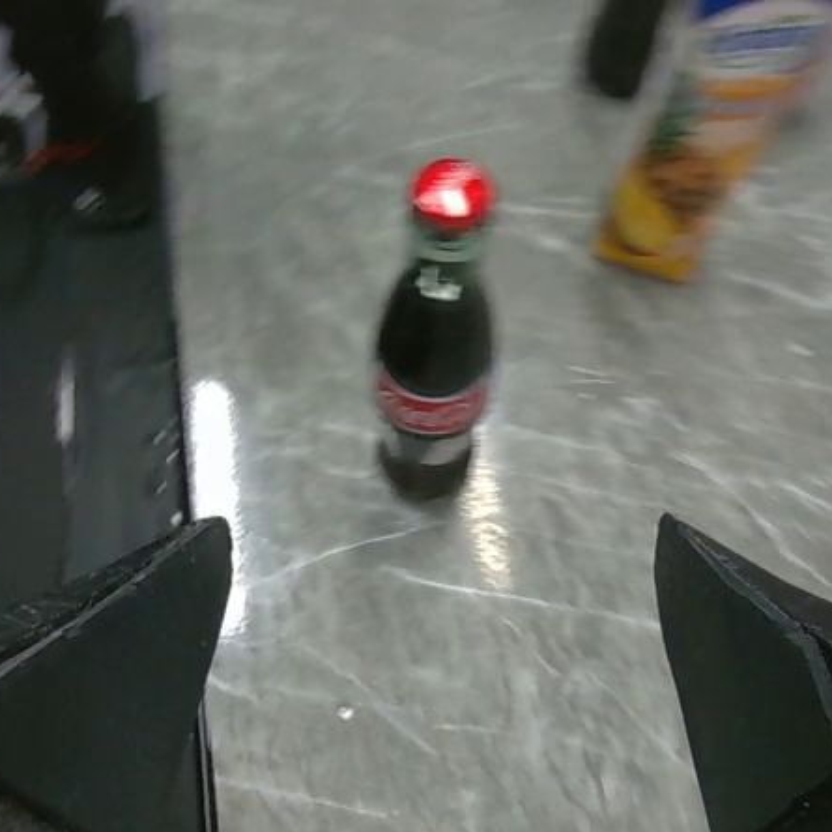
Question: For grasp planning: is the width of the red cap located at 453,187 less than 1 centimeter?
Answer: No

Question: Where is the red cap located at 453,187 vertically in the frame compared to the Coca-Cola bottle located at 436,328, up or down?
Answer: Up

